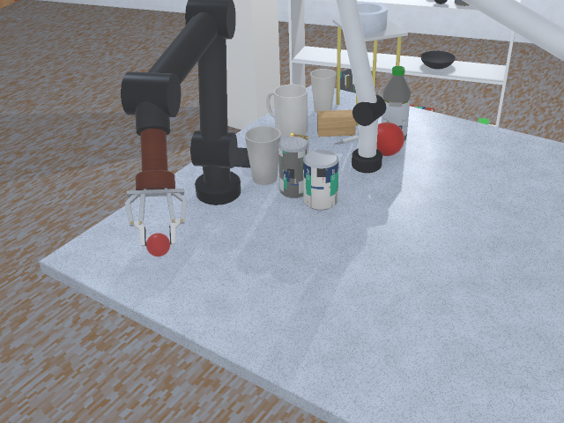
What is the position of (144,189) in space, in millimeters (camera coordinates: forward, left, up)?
(1091, 231, 38)

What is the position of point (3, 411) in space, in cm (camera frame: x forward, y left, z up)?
(193.4, 82.5, -59.5)

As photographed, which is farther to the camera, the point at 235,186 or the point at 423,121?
the point at 423,121

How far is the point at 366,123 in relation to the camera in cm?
144.4

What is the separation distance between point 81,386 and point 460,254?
4.274 ft

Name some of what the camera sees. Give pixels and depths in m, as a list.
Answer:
- can [321, 179]: 1.343 m
- block [336, 123]: 1.648 m
- mug [289, 109]: 1.627 m

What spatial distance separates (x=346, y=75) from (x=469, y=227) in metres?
1.52

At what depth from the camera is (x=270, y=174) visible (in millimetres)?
1467

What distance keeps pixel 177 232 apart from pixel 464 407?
66.4cm

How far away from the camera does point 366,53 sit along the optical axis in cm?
139.4

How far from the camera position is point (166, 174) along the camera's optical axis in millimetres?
1094

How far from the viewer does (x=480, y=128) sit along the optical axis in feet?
5.52

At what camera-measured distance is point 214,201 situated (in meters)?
1.41

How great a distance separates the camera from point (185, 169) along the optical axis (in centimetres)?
155.0

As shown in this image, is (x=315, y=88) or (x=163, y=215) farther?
(x=315, y=88)

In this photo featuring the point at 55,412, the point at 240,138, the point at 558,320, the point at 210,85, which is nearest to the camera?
the point at 558,320

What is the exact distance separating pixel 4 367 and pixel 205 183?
3.677 feet

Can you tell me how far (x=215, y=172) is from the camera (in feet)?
4.57
